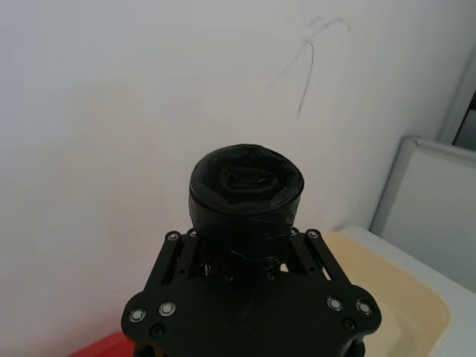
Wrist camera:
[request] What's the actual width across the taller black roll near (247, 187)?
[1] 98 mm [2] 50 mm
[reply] 2
